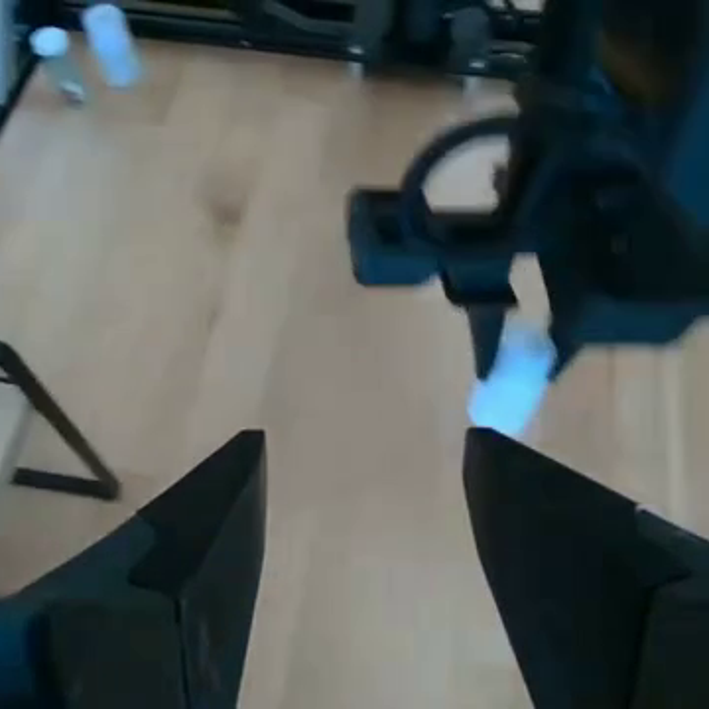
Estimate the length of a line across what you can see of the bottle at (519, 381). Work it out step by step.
Actual span: about 3.0 cm
Endpoints: (492, 368), (545, 393)
Apparent span = sqrt((545 - 492)^2 + (393 - 368)^2) = 59 px
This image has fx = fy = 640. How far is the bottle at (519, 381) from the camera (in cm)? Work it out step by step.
Distance from the camera = focal length * actual span / apparent span = 640 * 3.0 / 59 = 32.5 cm
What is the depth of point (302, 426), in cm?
43.1
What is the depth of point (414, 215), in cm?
26.2
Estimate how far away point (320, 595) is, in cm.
38.1
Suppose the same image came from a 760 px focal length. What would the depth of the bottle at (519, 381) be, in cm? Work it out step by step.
Distance from the camera = focal length * actual span / apparent span = 760 * 3.0 / 59 = 38.6 cm
